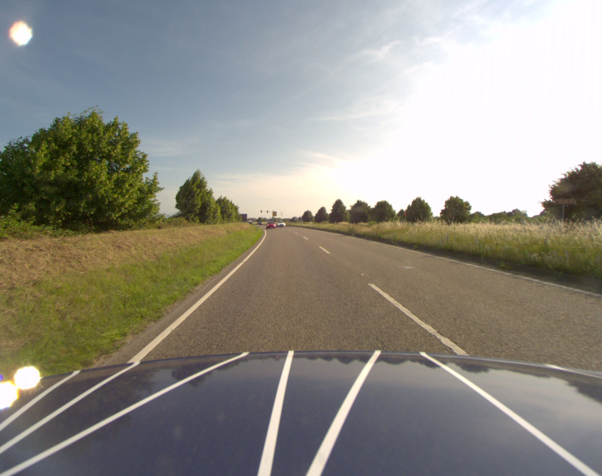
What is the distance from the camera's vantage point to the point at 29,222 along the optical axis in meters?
7.96

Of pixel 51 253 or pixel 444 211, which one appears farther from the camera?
pixel 444 211

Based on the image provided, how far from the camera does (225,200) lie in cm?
3978

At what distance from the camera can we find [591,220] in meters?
22.3

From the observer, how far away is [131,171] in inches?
416

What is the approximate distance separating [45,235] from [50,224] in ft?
2.94

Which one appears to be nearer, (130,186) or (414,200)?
(130,186)

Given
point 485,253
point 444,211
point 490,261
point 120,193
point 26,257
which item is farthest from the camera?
point 444,211

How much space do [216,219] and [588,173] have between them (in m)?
34.0

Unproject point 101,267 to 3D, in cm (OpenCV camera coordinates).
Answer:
(-445, 66, 558)

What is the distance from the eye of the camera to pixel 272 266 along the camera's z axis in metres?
9.60

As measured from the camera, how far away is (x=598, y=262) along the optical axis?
598cm

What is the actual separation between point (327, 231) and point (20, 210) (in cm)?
2806

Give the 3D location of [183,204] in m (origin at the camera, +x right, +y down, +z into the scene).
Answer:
(-11.22, -3.26, 23.85)

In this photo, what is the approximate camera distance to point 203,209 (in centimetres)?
2459

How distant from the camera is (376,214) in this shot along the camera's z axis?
2554 inches

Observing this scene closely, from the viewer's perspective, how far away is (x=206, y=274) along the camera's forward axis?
7595 mm

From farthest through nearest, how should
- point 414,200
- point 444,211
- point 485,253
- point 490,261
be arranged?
point 414,200 → point 444,211 → point 485,253 → point 490,261

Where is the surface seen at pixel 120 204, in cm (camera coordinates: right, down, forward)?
(-683, -128, 932)

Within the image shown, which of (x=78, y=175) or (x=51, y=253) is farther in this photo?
(x=78, y=175)

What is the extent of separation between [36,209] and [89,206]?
56.6 inches

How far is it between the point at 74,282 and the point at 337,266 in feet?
23.4

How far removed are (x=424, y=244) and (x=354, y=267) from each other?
5.28 m
